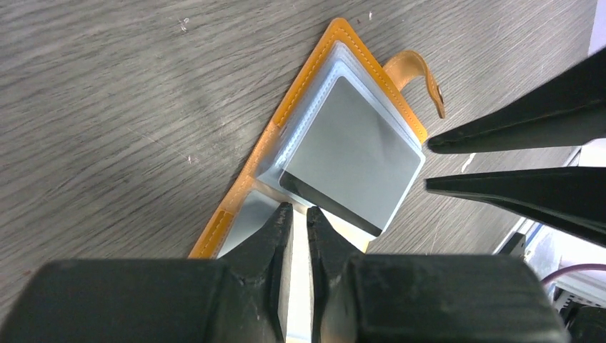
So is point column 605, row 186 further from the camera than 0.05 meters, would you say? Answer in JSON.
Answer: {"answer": true}
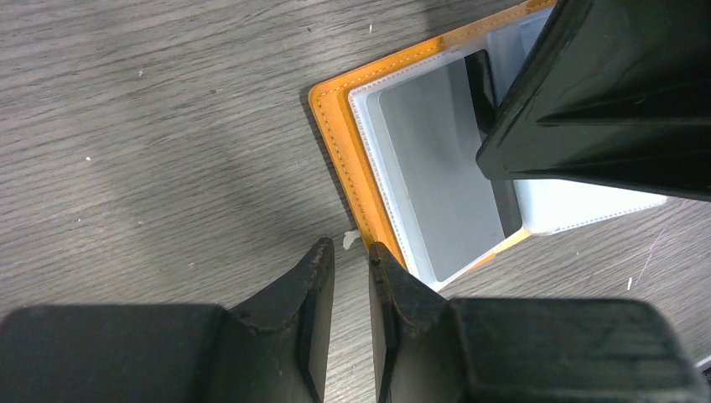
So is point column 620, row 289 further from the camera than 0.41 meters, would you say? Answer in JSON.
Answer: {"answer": false}
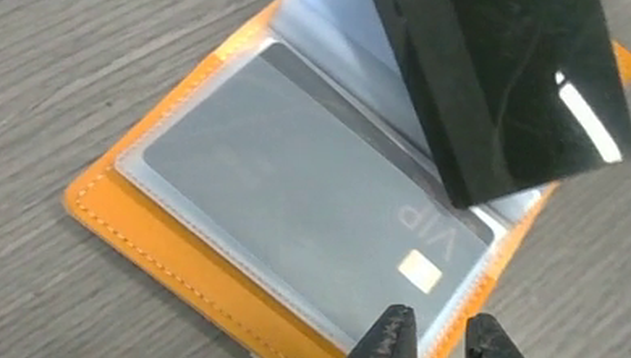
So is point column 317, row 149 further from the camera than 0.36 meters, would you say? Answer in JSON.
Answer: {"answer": false}
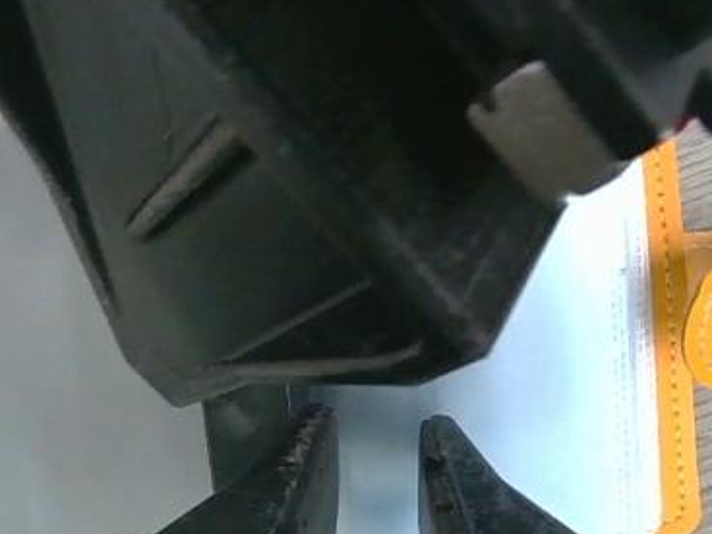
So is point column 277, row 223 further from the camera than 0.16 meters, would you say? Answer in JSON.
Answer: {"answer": false}
